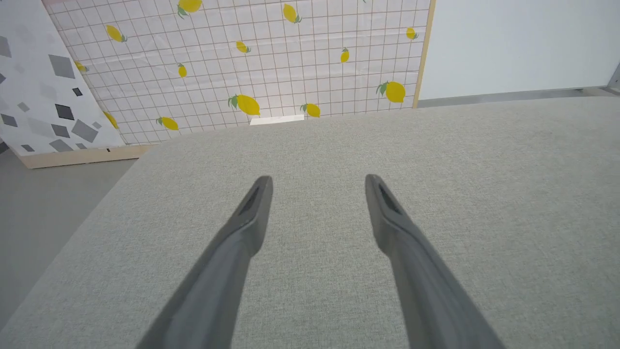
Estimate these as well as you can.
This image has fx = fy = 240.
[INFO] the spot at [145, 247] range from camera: 252 millimetres.
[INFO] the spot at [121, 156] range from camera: 1047 millimetres.
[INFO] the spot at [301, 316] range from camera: 187 millimetres.
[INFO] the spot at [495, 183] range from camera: 272 millimetres.
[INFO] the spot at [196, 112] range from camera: 941 millimetres.
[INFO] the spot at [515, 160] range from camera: 302 millimetres.
